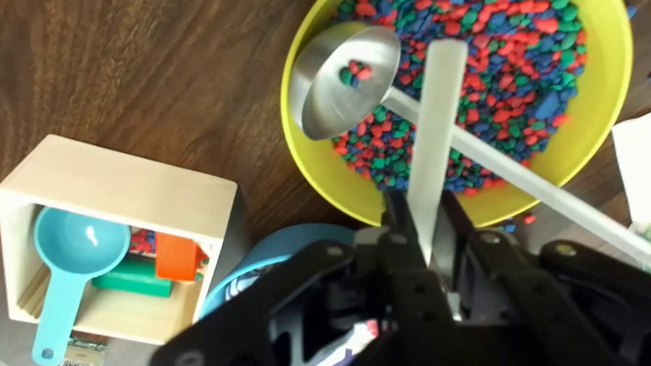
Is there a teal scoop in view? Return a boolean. true
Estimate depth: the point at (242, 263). Its depth is about 0.326 m.
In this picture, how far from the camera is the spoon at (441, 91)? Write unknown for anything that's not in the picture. Looks like 0.141 m.
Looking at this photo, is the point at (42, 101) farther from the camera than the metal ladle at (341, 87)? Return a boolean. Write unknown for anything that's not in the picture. true
